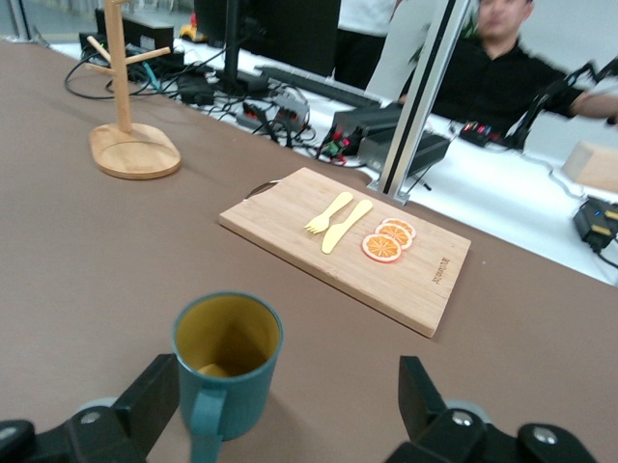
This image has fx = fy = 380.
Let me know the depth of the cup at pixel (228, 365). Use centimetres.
Looks like 36.2 centimeters.
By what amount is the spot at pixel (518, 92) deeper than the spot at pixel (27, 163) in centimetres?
Roughly 92.4 centimeters.
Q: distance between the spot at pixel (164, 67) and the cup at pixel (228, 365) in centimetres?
Close to 95.9 centimeters.
